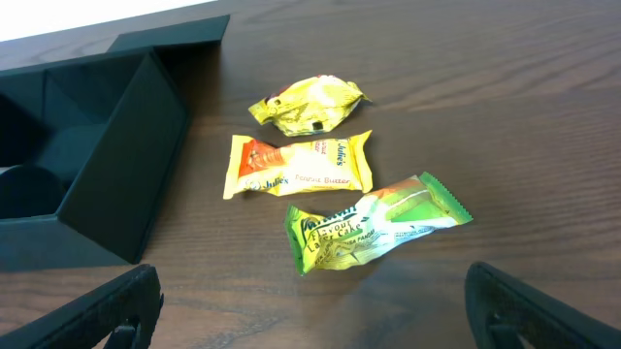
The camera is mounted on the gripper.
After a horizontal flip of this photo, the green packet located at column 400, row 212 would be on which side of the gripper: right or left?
Left

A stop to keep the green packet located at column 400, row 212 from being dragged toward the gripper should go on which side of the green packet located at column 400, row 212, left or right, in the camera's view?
Left

